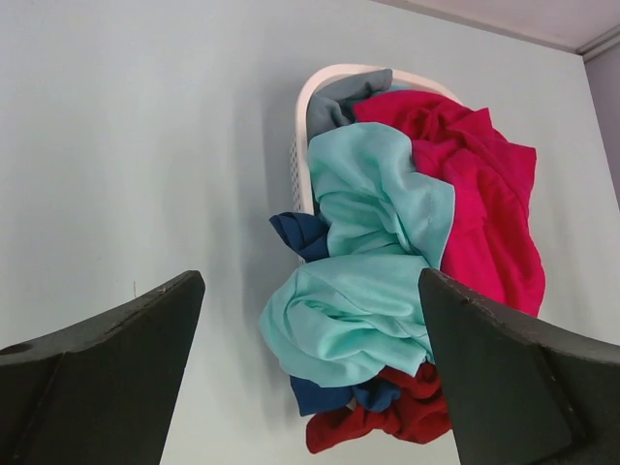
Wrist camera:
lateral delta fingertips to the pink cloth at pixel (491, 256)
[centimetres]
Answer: For the fingers to line up with the pink cloth at pixel (491, 256), the hand should shift 14.8 cm right.
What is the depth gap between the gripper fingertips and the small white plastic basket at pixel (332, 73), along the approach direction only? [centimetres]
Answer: In the gripper's forward direction, the gap from the tips to the small white plastic basket at pixel (332, 73) measures 28.4 cm.
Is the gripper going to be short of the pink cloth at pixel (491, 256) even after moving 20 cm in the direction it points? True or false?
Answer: false
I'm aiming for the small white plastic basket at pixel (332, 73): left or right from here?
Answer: Measured against the claw, the small white plastic basket at pixel (332, 73) lies right.
